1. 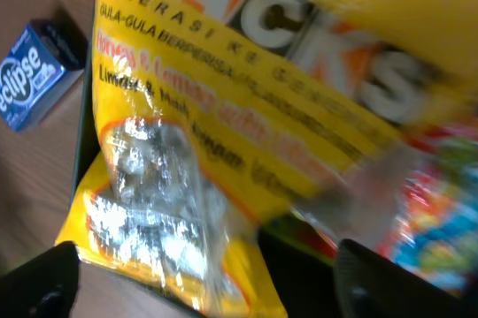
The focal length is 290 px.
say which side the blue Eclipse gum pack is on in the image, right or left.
Left
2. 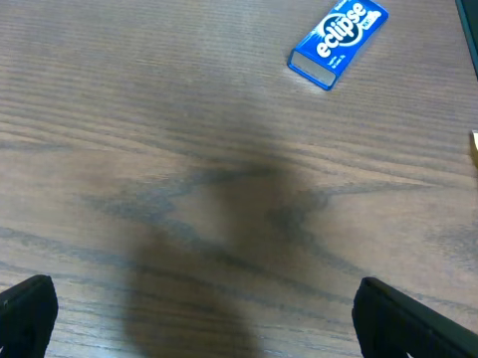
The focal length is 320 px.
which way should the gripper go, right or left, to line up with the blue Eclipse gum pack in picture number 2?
Right
